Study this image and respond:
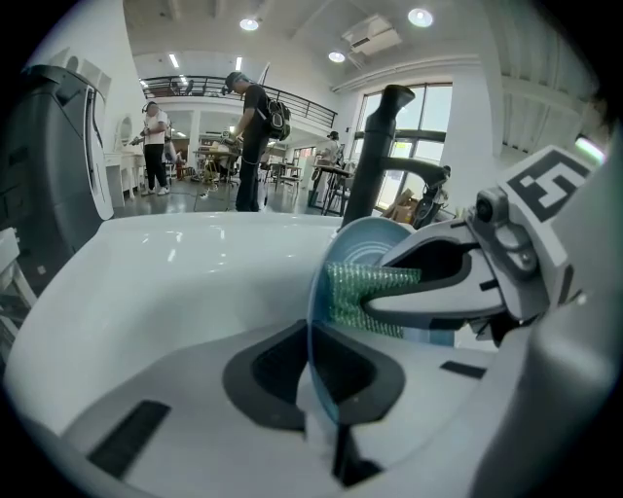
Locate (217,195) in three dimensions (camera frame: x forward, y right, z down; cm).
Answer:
(220.3, -155.8, -92.0)

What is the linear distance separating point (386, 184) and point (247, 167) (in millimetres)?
4310

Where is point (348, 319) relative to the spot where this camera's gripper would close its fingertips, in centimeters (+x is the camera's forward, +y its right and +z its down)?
(0.3, 2.5, 0.6)

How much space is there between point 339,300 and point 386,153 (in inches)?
7.25

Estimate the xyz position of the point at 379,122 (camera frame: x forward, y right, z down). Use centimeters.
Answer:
(14.0, 8.9, -16.0)

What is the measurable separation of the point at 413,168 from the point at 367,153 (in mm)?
63

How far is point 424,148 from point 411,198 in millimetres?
1656

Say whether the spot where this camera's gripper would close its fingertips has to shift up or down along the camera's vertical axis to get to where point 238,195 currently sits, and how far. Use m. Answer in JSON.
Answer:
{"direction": "up", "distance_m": 0.595}

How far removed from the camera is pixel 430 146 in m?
2.715

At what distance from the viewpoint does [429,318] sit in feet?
0.239

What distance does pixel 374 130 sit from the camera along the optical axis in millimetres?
147

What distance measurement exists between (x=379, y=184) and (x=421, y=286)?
14.6 centimetres

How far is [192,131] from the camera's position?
9.786 ft

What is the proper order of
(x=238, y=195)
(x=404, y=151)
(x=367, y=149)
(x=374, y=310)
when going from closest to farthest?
(x=374, y=310) → (x=367, y=149) → (x=238, y=195) → (x=404, y=151)

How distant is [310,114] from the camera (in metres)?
4.388

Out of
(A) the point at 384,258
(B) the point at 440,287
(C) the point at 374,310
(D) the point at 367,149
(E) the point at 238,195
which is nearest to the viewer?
(B) the point at 440,287

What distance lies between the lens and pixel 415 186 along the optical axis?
10.891 ft

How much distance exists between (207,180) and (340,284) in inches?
170.67

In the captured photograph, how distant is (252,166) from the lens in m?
1.260

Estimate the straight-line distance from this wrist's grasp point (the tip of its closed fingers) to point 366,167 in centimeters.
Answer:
18.3

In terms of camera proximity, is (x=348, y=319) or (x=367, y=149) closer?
(x=348, y=319)

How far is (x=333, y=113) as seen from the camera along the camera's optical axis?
4689 millimetres

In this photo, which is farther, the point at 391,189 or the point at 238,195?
the point at 391,189

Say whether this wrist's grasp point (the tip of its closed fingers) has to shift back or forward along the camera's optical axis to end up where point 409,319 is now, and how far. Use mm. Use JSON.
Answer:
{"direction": "back", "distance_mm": 27}

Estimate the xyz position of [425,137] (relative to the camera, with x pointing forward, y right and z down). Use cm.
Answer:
(270.7, 310.5, -294.9)

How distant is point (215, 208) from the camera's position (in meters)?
1.594
